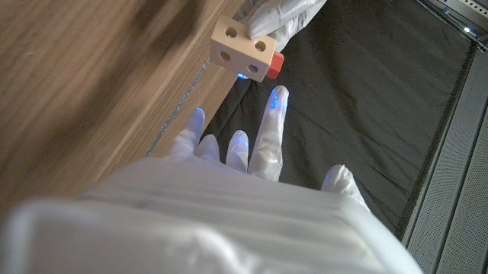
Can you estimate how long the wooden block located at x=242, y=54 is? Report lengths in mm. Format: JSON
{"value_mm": 60}
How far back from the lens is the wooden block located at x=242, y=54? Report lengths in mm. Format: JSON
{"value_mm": 163}
